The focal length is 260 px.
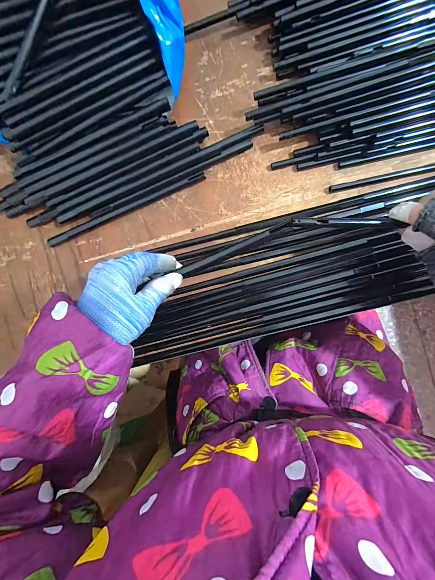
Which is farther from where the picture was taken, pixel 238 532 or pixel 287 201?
pixel 287 201

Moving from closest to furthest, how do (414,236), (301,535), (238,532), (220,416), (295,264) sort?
(301,535) → (238,532) → (414,236) → (295,264) → (220,416)

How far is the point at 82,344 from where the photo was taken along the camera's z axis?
21.4cm

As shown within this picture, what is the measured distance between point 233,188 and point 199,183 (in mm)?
46

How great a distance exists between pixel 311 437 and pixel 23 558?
0.239 meters

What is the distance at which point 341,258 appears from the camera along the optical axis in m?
0.325

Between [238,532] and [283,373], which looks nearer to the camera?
[238,532]

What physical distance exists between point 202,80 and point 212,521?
0.467m

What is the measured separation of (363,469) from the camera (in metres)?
0.193

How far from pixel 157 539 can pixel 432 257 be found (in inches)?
12.03

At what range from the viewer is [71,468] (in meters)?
0.258

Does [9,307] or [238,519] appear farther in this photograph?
[9,307]

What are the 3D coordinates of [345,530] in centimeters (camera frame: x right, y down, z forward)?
(7.6, 14.4, 15.8)

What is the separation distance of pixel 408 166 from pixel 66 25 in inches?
17.21

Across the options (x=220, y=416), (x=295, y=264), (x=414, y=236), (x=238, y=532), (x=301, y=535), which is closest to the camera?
(x=301, y=535)

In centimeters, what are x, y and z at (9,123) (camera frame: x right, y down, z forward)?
(-24.7, -19.8, 31.5)

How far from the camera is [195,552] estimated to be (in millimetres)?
165

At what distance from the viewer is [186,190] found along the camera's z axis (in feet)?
1.163

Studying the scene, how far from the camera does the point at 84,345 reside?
0.702ft

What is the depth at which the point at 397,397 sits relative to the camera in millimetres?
341

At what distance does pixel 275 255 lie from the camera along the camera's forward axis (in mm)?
344

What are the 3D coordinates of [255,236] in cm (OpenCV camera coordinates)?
(5.0, -6.9, 34.5)

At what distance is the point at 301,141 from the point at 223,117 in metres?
0.107
